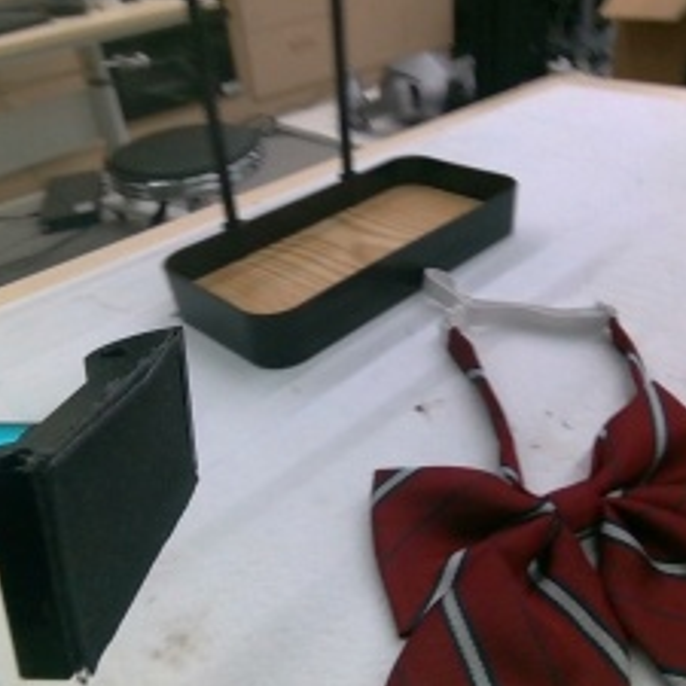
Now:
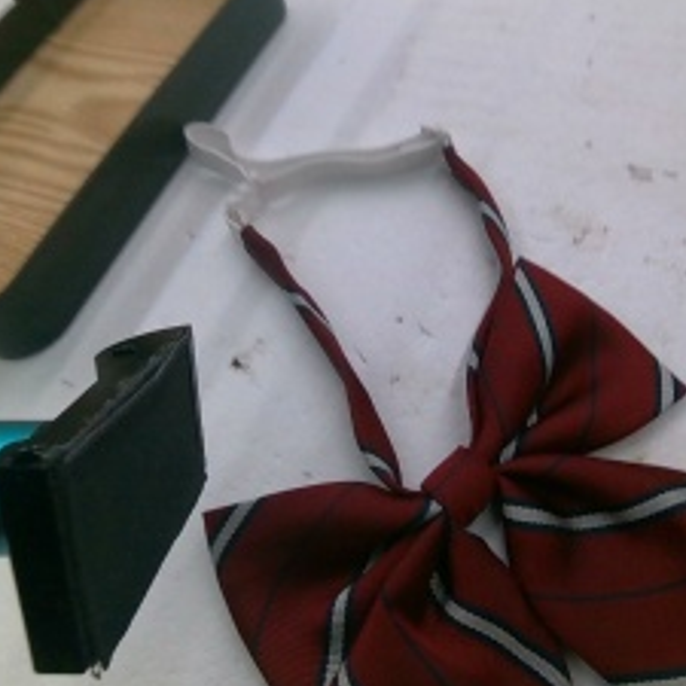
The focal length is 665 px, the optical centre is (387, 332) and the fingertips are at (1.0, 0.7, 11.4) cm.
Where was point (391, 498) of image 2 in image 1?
[516, 491]
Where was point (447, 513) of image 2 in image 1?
[557, 513]
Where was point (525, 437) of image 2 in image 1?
[630, 490]
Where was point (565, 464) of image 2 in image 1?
[656, 512]
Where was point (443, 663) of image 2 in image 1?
[530, 609]
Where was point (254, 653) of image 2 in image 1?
[382, 569]
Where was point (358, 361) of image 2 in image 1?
[511, 419]
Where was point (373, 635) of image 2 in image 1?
[481, 569]
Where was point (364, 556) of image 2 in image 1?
[485, 532]
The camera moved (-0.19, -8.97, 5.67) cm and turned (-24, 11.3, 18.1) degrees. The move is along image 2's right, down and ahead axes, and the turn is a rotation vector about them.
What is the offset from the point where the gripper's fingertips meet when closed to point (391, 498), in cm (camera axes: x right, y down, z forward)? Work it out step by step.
In image 1: (516, 491)
Lens distortion: small
With the camera's turn undone = (516, 491) rotated by (24, -11.3, -18.1) degrees = (381, 185)
Disparity in y = 185 − 498 = -313 px
Pixels from centre = 185 − 332 = -147 px
Depth = (focal length × move down − pixels from centre × move ahead) / disparity = (665 × (-8.97) − (-147) × 5.67) / (-313) = (-5965.05 − (-833.49)) / (-313) = -5131.56 / (-313) = 16.4 cm
Right of the camera = (x − centre x) × depth / focal length = (391 − 387) × 16.4 / 665 = 0.1 cm
Down from the camera = (y − centre y) × depth / focal length = (498 − 332) × 16.4 / 665 = 4.1 cm
Offset = (right, down, depth) − fingertips = (0.1, 4.1, 16.4) − (1.0, 0.7, 11.4) = (-0.9, 3.4, 5.0) cm
Between the fingers? no
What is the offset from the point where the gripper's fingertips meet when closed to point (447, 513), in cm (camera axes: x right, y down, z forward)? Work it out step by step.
In image 1: (557, 513)
Lens distortion: small
With the camera's turn undone = (557, 513) rotated by (24, -11.3, -18.1) degrees = (424, 193)
Disparity in y = 193 − 513 = -320 px
Pixels from centre = 193 − 332 = -139 px
Depth = (focal length × move down − pixels from centre × move ahead) / disparity = (665 × (-8.97) − (-139) × 5.67) / (-320) = (-5965.05 − (-788.13)) / (-320) = -5176.92 / (-320) = 16.2 cm
Right of the camera = (x − centre x) × depth / focal length = (447 − 387) × 16.2 / 665 = 1.5 cm
Down from the camera = (y − centre y) × depth / focal length = (513 − 332) × 16.2 / 665 = 4.4 cm
Offset = (right, down, depth) − fingertips = (1.5, 4.4, 16.2) − (1.0, 0.7, 11.4) = (0.5, 3.7, 4.8) cm
Between the fingers? no
